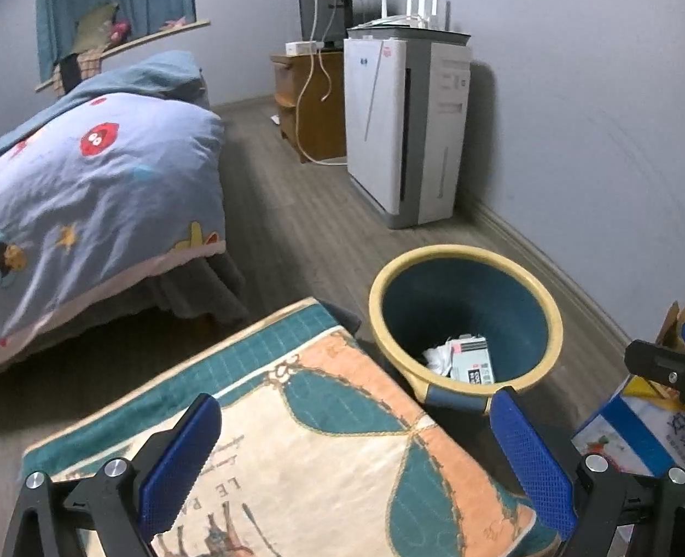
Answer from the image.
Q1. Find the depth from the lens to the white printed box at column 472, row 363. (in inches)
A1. 19.8 in

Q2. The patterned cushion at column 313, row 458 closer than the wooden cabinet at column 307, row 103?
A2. Yep

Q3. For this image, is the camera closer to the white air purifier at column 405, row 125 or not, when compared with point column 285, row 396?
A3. Nope

